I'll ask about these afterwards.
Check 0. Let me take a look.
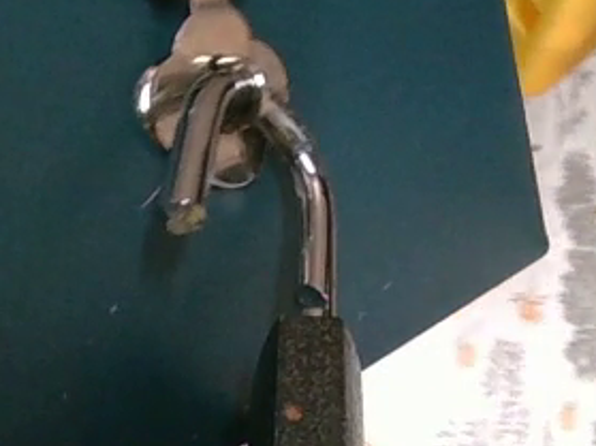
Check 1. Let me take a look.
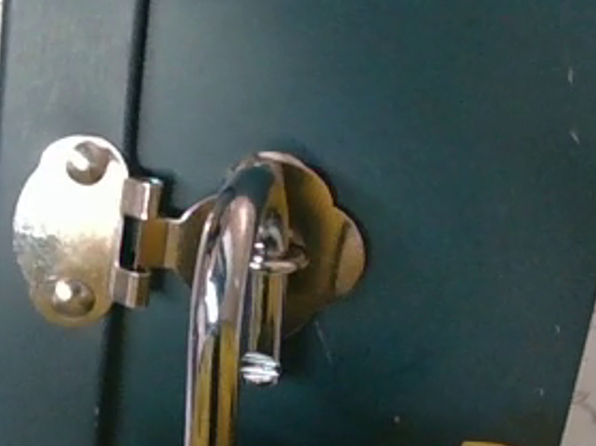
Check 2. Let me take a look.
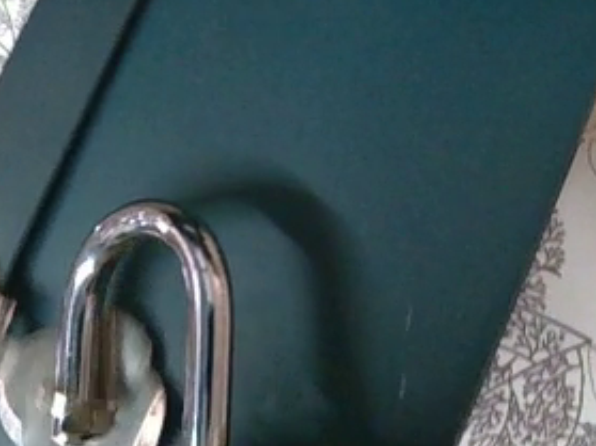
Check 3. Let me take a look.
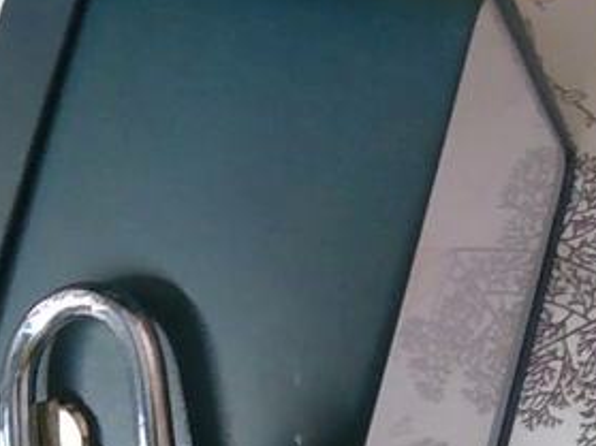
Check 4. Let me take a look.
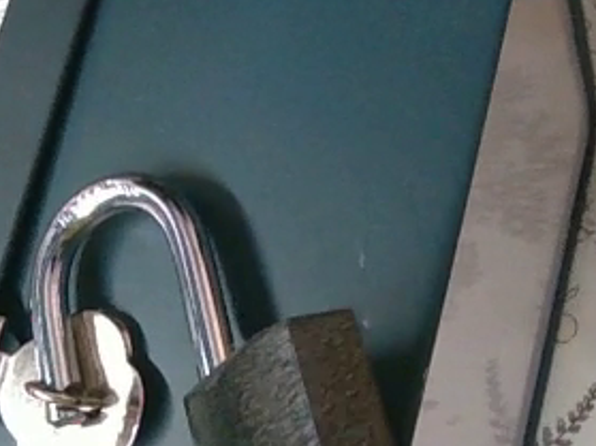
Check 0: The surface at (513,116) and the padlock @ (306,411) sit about 10 centimeters from each other.
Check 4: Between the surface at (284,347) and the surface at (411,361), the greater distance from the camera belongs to the surface at (411,361).
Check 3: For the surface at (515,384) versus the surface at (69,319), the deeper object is the surface at (515,384).
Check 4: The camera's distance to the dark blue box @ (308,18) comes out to 11 centimeters.
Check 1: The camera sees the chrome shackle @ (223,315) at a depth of 8 centimeters.
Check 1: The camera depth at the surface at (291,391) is 10 centimeters.
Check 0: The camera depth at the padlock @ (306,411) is 8 centimeters.
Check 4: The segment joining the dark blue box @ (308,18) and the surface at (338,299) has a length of 4 centimeters.
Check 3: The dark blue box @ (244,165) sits 11 centimeters from the camera.
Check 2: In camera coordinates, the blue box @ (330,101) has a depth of 11 centimeters.
